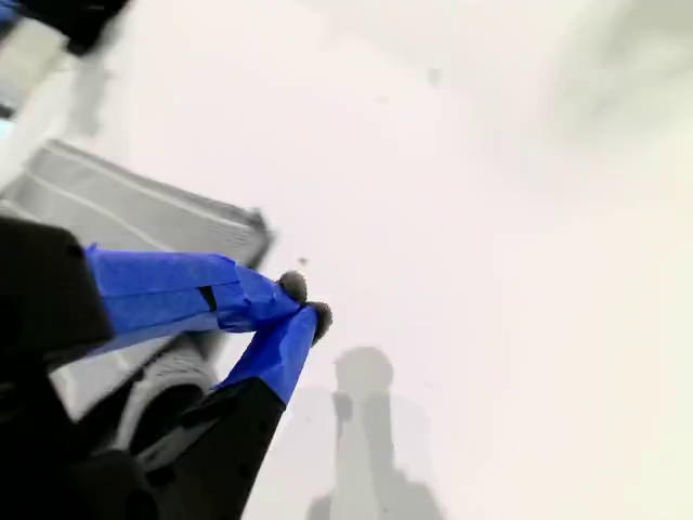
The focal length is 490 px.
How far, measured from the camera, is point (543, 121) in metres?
0.16

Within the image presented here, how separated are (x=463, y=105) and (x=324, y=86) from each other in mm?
83

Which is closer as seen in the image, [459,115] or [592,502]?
[592,502]

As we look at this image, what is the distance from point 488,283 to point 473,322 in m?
0.01

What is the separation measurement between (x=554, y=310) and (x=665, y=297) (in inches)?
1.05

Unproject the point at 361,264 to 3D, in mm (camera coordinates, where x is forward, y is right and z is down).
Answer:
(184, 4, 2)

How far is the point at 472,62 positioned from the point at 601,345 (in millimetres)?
117

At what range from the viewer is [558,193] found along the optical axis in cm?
15.2

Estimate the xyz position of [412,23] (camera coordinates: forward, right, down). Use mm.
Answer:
(219, 27, -105)

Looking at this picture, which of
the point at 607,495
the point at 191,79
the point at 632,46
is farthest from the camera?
the point at 191,79

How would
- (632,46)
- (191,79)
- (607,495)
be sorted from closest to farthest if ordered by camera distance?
(607,495) → (632,46) → (191,79)

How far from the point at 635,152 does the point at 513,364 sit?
0.233 feet

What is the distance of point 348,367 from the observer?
0.17m

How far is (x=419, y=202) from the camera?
180mm

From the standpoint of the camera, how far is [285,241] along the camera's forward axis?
21.2 cm

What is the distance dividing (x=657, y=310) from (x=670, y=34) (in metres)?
0.09

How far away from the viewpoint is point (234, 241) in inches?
8.98

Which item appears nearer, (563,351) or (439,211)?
(563,351)

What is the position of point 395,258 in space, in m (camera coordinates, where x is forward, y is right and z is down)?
(0.176, 0.016, 0.000)

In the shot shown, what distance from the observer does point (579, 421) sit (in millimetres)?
126

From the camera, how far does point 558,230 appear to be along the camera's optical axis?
14.7cm

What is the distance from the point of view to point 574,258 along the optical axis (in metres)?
0.14

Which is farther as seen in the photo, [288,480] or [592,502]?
[288,480]
